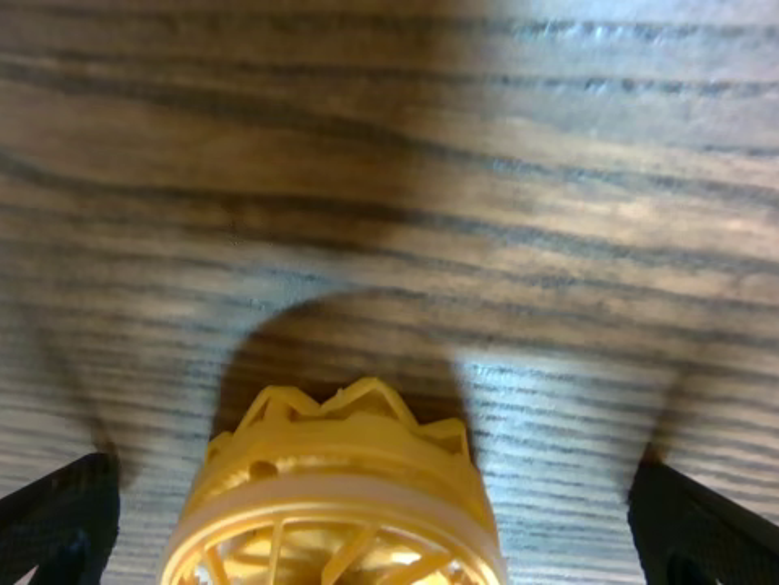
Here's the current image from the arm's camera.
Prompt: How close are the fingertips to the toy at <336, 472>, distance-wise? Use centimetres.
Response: 2.8

